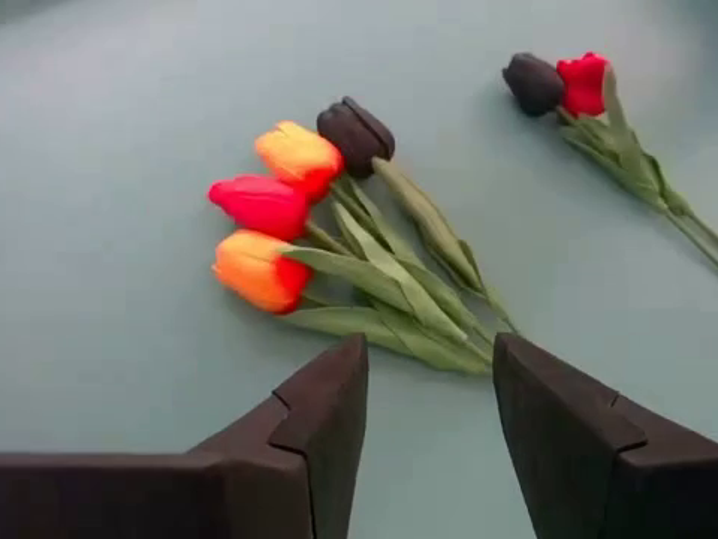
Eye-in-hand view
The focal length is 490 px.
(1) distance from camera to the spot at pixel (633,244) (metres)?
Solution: 0.327
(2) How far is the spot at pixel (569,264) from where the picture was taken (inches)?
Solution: 12.1
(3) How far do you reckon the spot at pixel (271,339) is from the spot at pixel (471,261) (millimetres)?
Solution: 117
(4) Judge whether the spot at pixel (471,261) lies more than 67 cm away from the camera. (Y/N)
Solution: N.
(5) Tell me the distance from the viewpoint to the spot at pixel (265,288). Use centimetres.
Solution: 22.8
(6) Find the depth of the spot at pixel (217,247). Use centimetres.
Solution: 23.3
